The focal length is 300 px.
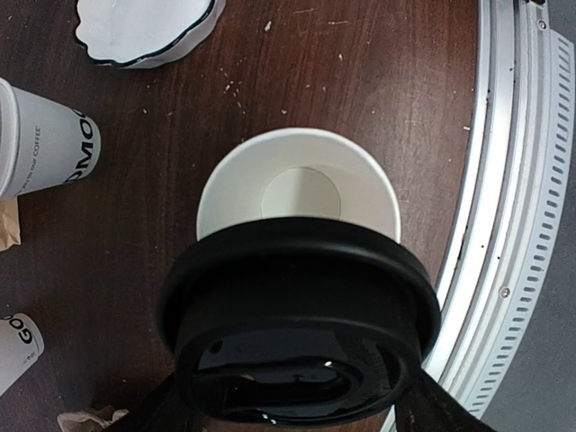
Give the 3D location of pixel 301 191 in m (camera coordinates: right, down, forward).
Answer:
(0.004, -0.026, 0.231)

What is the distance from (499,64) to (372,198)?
21.5cm

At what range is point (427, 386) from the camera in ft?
0.241

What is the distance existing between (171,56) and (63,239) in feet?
0.681

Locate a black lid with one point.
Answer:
(297,307)

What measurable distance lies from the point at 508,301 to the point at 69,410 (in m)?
0.564

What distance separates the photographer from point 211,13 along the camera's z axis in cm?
17.0

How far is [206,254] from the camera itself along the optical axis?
6.5 cm

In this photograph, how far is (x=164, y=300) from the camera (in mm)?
72

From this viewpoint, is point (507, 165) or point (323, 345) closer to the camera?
point (323, 345)

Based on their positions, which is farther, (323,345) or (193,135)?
(193,135)

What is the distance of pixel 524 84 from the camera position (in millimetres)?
207

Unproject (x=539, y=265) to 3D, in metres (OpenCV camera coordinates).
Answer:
(0.243, 0.041, 0.234)

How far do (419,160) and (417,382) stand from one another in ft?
0.616

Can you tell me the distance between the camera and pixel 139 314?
0.255 metres

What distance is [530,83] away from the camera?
206 millimetres

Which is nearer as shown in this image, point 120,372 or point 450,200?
point 450,200

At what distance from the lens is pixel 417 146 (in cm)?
22.3
